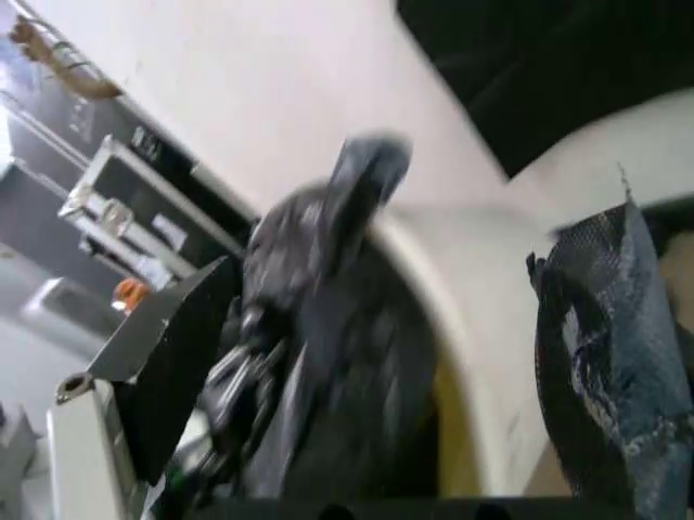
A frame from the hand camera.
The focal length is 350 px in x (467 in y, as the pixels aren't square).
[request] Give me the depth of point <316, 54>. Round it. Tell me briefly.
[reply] 20 inches, roughly.
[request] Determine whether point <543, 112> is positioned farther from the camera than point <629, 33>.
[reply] Yes.
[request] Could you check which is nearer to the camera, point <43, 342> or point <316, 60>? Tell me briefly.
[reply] That's point <316, 60>.
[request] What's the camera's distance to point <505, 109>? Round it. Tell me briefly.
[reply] The depth is 17 inches.
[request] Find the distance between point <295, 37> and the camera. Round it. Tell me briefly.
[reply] 20 inches from the camera.
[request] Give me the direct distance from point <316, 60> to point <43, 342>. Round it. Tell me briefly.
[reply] That's roughly 69 inches.
